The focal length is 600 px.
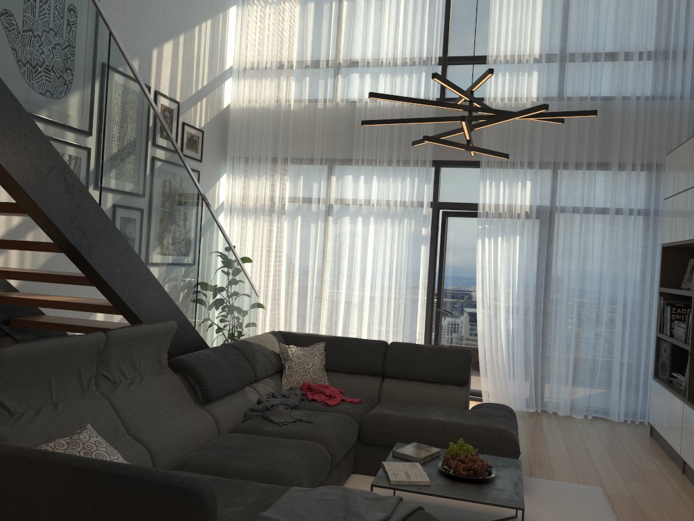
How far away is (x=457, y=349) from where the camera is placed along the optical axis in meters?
4.61

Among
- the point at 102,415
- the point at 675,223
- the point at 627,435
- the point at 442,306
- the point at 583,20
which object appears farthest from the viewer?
the point at 442,306

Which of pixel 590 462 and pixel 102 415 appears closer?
pixel 102 415

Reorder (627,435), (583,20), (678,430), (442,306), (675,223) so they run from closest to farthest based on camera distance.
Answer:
(678,430) → (675,223) → (627,435) → (583,20) → (442,306)

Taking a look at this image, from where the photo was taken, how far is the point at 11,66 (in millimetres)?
2469

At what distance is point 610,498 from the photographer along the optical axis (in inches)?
149

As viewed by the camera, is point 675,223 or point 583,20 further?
point 583,20

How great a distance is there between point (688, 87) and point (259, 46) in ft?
14.3

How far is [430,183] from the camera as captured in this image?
6.18 metres

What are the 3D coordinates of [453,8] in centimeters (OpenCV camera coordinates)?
(113, -269, 642)

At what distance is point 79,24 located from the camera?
283 centimetres

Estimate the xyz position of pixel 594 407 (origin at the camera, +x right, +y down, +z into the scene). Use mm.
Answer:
(2399, 1421, 5820)

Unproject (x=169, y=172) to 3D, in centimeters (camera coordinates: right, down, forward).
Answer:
(-108, -53, 366)

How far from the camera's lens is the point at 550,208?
19.5 feet

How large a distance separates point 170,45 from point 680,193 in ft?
15.3

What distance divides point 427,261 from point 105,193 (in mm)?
3723

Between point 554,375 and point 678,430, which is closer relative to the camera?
point 678,430

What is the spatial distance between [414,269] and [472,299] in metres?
0.78

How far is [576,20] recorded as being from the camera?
586 cm

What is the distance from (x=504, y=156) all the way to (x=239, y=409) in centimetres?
216

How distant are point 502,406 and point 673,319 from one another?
173cm

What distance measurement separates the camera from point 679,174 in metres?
4.82

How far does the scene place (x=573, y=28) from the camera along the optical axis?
19.4 feet
